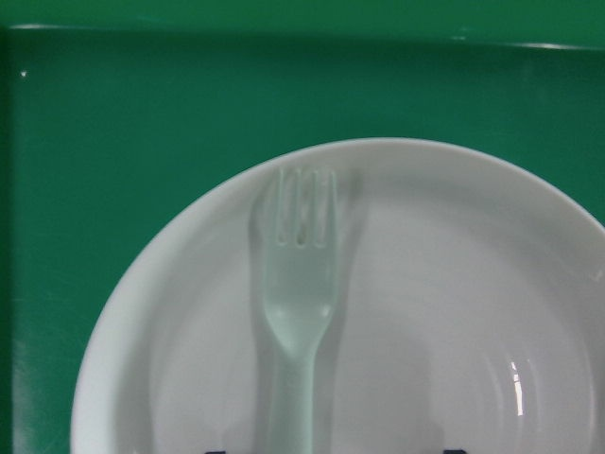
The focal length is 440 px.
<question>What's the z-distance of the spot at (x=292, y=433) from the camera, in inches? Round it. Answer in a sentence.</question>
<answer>The camera is 6 in from the spot at (x=292, y=433).</answer>
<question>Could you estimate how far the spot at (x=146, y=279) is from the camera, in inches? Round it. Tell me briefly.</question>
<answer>Roughly 5 in.</answer>
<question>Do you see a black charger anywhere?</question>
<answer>Nope</answer>
